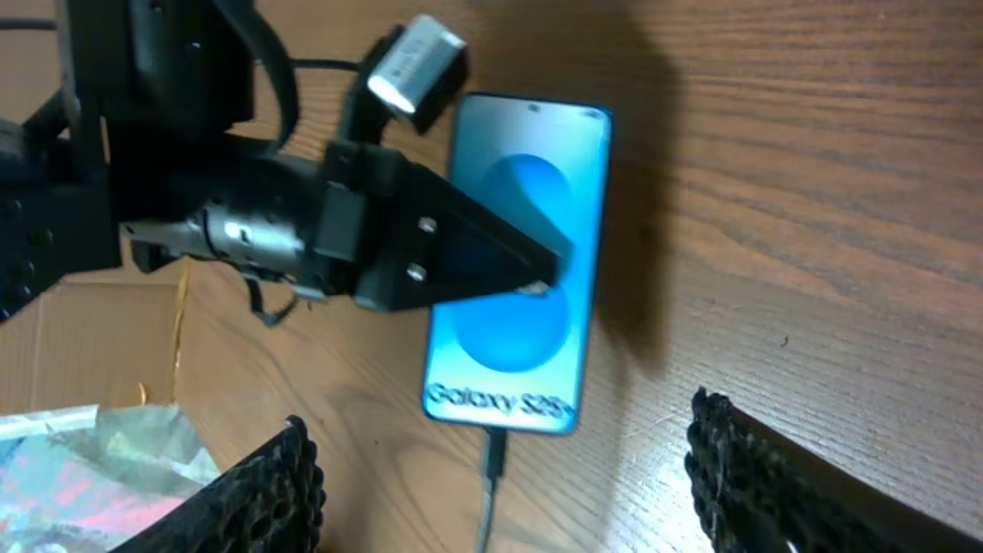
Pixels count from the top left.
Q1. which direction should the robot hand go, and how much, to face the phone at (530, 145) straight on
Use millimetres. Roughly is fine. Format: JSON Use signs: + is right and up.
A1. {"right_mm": 19, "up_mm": 30}

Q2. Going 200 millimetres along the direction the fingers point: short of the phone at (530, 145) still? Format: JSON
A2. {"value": false}

